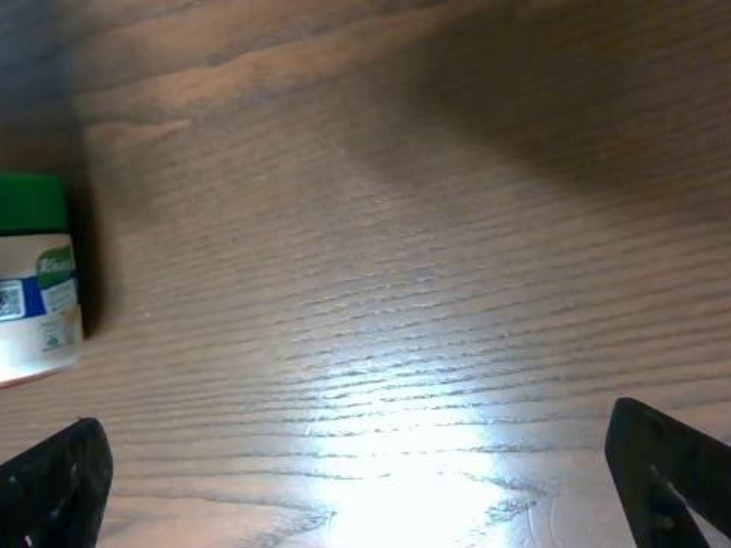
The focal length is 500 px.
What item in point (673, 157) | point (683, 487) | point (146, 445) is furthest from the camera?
point (146, 445)

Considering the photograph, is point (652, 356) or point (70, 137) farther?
point (70, 137)

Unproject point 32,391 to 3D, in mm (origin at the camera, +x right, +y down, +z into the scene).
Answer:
(-176, 62, 252)

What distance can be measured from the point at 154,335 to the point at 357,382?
0.10 m

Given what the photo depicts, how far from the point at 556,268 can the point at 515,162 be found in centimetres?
4.3

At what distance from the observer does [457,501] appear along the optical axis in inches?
8.15

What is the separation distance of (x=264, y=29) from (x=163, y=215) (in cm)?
9.2

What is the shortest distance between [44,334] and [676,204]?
0.24m

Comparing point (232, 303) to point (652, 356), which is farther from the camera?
point (232, 303)

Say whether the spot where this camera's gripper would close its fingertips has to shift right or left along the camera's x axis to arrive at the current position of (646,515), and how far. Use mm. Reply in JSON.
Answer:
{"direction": "right", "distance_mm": 52}

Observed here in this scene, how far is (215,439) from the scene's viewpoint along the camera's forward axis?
0.754 feet

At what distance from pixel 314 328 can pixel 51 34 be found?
186 millimetres

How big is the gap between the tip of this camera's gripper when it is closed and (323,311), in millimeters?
118

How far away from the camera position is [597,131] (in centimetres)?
17.9

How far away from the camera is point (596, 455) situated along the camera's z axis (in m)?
0.19

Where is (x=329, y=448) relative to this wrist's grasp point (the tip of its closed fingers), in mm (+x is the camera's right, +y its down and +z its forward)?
(-12, 42, 123)

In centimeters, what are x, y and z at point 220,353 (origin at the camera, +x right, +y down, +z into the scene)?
(-6.7, 3.7, 22.4)

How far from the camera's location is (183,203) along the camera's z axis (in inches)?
8.61

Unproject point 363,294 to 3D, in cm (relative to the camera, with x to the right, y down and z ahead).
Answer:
(-0.1, 0.9, 20.5)

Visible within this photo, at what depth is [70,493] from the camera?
82 millimetres

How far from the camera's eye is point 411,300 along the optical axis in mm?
201

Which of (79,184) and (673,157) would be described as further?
(79,184)

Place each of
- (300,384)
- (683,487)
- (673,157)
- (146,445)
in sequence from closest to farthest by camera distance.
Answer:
(683,487) < (673,157) < (300,384) < (146,445)

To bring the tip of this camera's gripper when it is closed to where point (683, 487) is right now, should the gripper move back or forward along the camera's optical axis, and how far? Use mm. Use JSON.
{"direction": "back", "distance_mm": 18}

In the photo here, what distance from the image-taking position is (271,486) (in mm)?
226

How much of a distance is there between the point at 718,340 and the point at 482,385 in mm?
84

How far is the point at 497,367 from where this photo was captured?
0.20 meters
